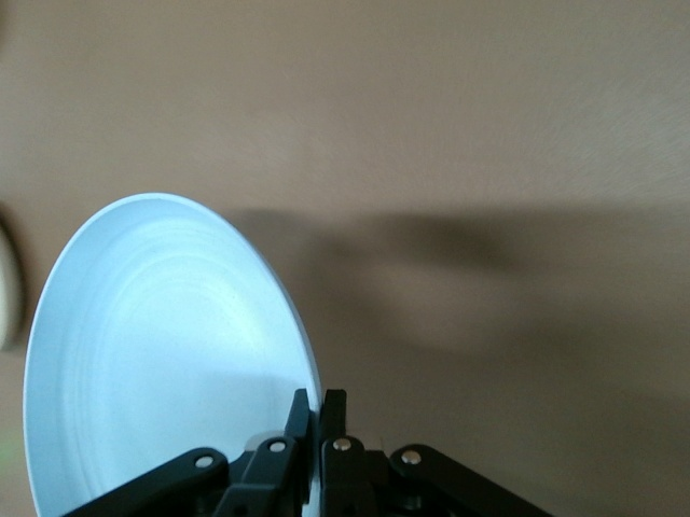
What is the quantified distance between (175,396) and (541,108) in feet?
0.73

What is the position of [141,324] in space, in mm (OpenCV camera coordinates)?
(-104, 33, 210)

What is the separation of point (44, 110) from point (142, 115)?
154 mm

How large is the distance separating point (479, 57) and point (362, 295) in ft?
0.46

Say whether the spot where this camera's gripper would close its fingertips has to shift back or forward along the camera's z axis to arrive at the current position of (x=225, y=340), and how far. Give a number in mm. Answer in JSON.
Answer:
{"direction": "forward", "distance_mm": 28}

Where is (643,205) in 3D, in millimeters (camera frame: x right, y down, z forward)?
(125, -23, 175)

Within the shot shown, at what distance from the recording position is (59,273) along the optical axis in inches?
8.10

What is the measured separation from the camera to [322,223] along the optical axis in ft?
0.85

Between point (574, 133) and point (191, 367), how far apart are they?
0.21 meters

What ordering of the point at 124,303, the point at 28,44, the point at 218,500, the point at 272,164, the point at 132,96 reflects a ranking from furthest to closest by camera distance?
the point at 28,44 → the point at 132,96 → the point at 272,164 → the point at 124,303 → the point at 218,500

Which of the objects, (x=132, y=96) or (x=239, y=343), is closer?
(x=239, y=343)

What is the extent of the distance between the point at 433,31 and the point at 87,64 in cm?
31.3

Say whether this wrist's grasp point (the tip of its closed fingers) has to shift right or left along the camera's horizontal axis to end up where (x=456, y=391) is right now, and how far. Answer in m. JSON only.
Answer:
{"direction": "right", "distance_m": 0.071}

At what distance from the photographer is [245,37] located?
268mm

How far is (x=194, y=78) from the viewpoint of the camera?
297mm

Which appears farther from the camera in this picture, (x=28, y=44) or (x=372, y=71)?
(x=28, y=44)

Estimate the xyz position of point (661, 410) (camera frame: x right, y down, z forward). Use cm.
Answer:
(13.9, 6.7, 18.3)

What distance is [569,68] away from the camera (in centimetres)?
18.1

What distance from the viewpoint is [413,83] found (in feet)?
0.71

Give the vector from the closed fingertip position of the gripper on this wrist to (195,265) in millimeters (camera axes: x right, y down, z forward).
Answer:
(-58, -57, 26)

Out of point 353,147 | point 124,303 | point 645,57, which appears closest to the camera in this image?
point 645,57

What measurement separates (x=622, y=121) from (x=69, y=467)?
0.31 metres

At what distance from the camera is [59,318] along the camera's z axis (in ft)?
0.70

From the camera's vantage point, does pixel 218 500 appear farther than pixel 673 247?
No

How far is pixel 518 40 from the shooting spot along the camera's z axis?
0.19m

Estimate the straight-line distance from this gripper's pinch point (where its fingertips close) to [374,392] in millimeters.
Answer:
99

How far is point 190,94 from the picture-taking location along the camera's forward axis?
0.30m
